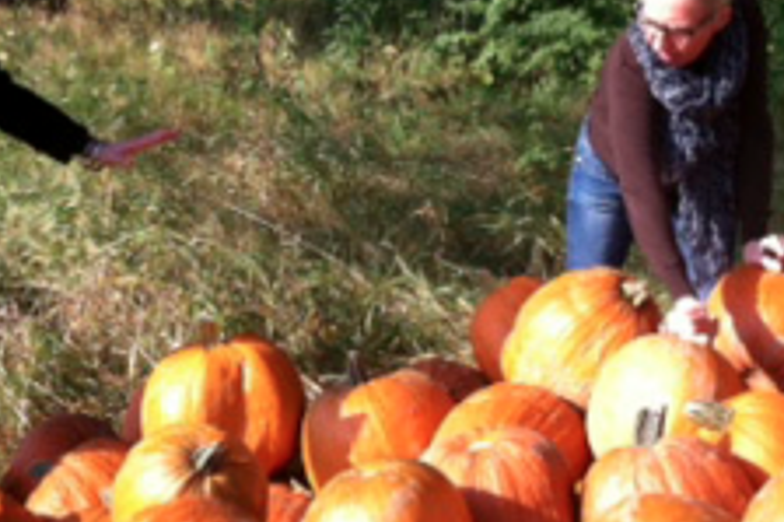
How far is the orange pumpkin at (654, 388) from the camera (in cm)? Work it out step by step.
Edges: (590, 452), (737, 370)
Actual span: about 30.2 cm
Apparent span = sqrt((737 - 590)^2 + (452 - 370)^2) = 168 px
Focal length: about 1390 px
Distance from the camera = focal length * actual span / apparent span = 1390 * 30.2 / 168 = 249.9 cm
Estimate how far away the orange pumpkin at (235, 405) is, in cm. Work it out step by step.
Edges: (138, 406), (305, 406)
Actual span: about 34.1 cm
Apparent span = 305 - 138 = 167 px
Distance from the camera = focal length * actual span / apparent span = 1390 * 34.1 / 167 = 283.8 cm
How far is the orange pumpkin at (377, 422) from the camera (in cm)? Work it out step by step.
Edges: (300, 448), (454, 400)
Actual span: about 31.2 cm
Apparent span = sqrt((454 - 300)^2 + (448 - 400)^2) = 161 px
Distance from the camera = focal length * actual span / apparent span = 1390 * 31.2 / 161 = 269.4 cm
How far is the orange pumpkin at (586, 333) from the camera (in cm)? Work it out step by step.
Edges: (624, 273), (518, 384)
Actual span: about 32.1 cm
Apparent span = sqrt((624 - 518)^2 + (384 - 273)^2) = 153 px
Distance from the camera = focal length * actual span / apparent span = 1390 * 32.1 / 153 = 291.6 cm
